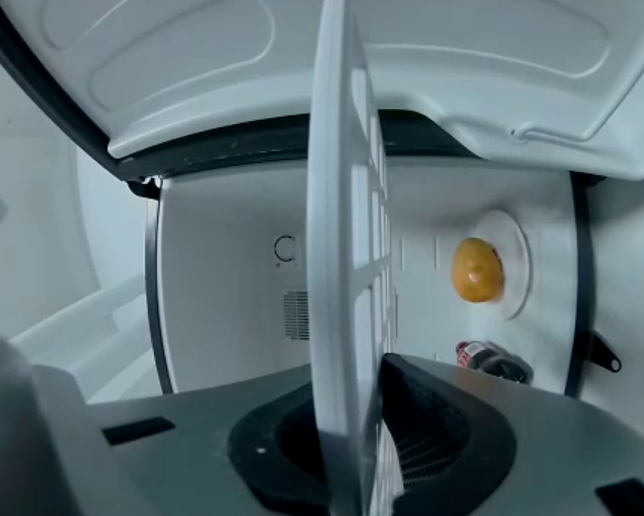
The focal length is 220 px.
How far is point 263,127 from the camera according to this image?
0.13m

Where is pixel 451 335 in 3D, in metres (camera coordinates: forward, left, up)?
(0.336, -0.218, -0.140)

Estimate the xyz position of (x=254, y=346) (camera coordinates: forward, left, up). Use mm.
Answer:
(381, 118, -149)

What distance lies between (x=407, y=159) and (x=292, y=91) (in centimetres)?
9.9

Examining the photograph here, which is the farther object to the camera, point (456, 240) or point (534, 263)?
point (456, 240)

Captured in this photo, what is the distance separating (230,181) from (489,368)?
13.38 inches

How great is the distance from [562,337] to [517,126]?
0.21 meters

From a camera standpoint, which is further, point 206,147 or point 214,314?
point 214,314

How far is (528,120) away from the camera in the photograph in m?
0.06

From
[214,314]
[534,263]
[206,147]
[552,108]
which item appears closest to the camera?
[552,108]

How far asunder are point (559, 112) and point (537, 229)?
157 millimetres

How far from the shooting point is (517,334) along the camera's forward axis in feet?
0.65

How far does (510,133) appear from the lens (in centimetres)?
6.5

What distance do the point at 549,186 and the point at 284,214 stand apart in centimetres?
34.3

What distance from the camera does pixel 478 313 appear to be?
0.935 feet

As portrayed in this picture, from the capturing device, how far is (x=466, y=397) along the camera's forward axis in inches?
2.29

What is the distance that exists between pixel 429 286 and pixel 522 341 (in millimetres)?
175

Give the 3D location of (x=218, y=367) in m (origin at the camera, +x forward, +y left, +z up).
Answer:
(0.296, 0.146, -0.148)

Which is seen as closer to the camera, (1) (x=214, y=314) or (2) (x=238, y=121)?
(2) (x=238, y=121)

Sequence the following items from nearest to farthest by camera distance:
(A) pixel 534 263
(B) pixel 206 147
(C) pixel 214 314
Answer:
(B) pixel 206 147 → (A) pixel 534 263 → (C) pixel 214 314

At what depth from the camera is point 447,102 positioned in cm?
7.7

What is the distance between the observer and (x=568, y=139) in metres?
0.05

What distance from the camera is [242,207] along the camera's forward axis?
300mm
